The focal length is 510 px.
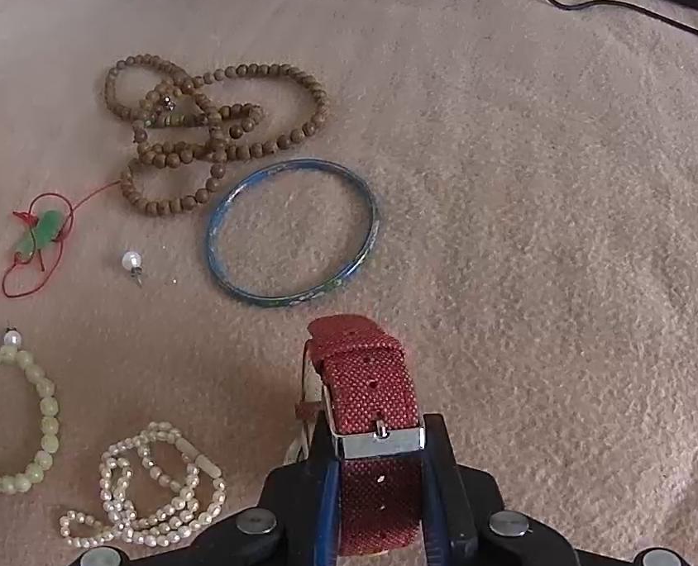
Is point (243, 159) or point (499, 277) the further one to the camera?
point (243, 159)

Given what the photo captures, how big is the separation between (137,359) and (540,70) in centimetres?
23.3

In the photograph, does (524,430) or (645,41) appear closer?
(524,430)

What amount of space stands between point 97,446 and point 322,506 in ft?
0.412

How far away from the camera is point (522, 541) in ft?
0.226

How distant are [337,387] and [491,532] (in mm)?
47

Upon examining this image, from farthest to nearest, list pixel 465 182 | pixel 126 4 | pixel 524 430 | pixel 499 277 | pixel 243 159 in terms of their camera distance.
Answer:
pixel 126 4, pixel 243 159, pixel 465 182, pixel 499 277, pixel 524 430

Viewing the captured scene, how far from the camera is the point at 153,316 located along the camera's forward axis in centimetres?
19.1

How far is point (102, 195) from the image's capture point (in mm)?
230

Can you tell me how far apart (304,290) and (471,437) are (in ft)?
0.261

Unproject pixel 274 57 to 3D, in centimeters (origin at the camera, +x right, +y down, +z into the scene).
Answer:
(-4.3, -12.8, 26.7)

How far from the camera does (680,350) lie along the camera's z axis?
0.505 feet

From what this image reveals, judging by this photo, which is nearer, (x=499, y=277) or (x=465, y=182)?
(x=499, y=277)

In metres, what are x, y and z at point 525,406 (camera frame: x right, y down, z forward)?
(0.057, 0.040, 0.154)

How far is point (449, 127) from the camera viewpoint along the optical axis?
0.219m

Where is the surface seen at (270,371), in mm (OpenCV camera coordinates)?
(-27, 30, 173)

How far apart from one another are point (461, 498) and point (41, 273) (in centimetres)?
21.6

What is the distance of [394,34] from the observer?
26.3cm

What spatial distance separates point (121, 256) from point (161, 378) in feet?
0.212

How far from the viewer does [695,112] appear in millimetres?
209

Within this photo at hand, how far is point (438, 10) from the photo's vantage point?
0.273 metres

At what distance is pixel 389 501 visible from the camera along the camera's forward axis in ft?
0.324

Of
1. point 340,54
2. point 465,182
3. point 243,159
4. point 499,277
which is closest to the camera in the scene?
point 499,277
